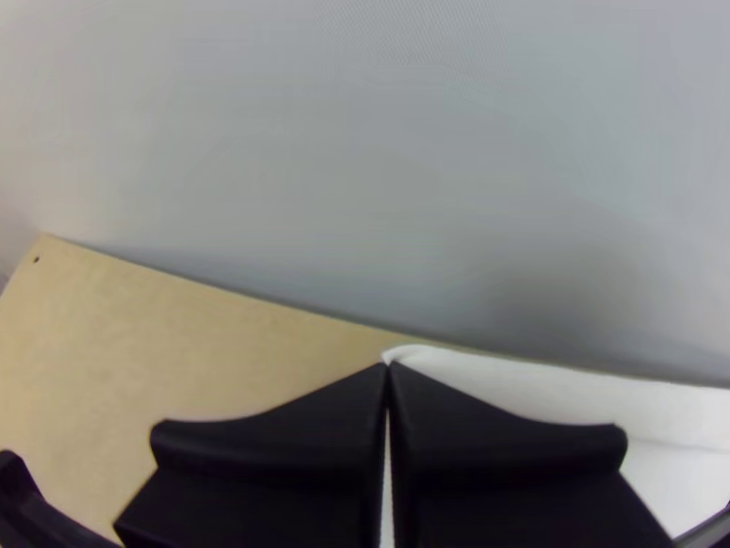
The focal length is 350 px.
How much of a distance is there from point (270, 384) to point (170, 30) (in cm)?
17.8

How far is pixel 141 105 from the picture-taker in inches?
5.36

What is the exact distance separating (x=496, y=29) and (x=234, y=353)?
0.19 m

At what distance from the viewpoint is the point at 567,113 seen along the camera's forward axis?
0.12 metres

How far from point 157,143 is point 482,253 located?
0.18 meters

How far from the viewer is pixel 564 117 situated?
0.12 metres

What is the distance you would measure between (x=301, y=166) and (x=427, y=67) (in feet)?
0.24

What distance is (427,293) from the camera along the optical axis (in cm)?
20.4

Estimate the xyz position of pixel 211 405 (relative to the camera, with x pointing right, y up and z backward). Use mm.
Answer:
(-79, -66, -158)

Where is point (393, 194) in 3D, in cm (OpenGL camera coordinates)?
(1.3, 3.7, -16.0)

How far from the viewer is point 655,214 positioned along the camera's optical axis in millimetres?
136

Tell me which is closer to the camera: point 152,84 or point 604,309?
point 152,84

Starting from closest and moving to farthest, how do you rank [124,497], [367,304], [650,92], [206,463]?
1. [206,463]
2. [650,92]
3. [124,497]
4. [367,304]

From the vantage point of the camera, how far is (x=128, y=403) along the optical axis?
0.15 meters

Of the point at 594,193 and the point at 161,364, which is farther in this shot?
the point at 161,364

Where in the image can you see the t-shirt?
(574, 392)

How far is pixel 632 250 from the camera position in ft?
0.51

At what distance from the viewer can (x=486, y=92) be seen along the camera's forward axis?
0.12 metres
